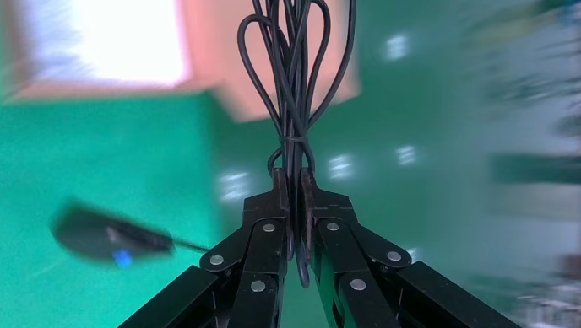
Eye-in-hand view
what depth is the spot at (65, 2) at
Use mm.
326 mm

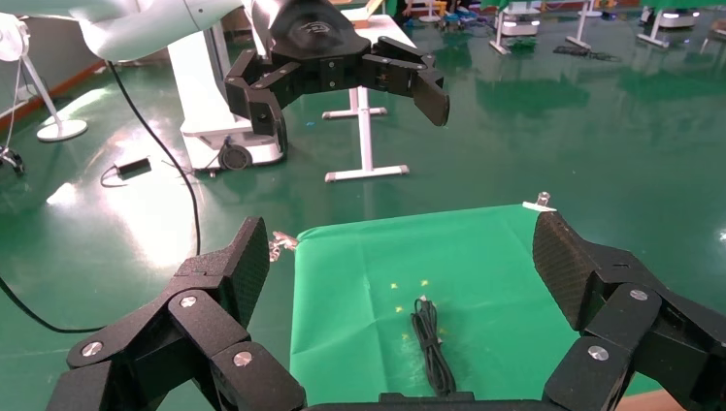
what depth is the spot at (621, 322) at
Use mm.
91 mm

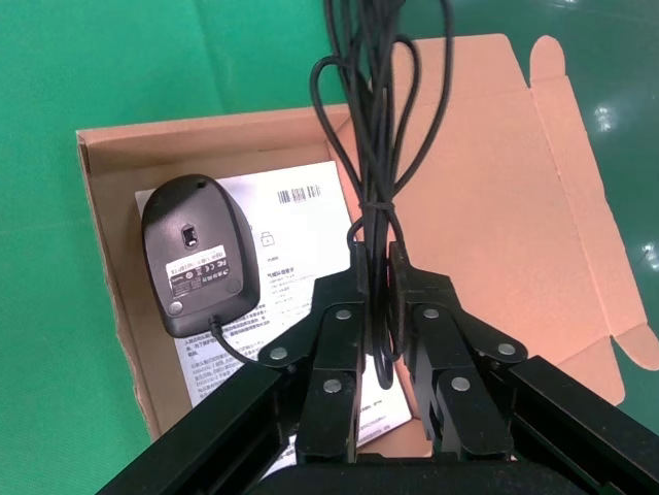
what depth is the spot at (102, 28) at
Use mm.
308 mm

